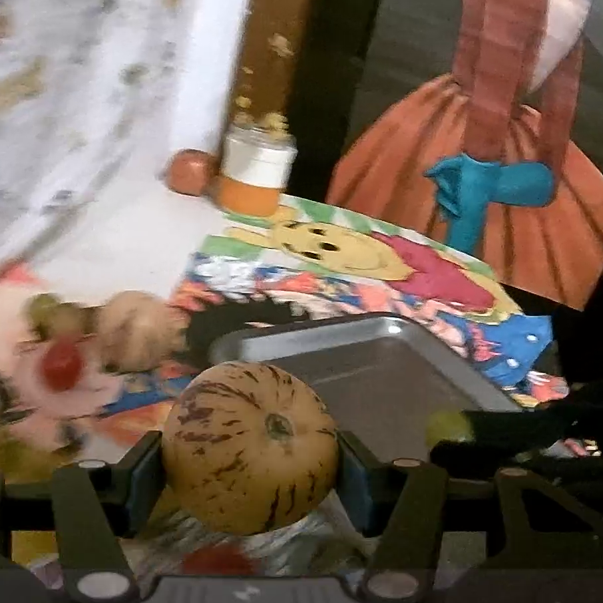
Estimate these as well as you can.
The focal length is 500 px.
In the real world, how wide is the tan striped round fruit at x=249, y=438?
4.9 centimetres

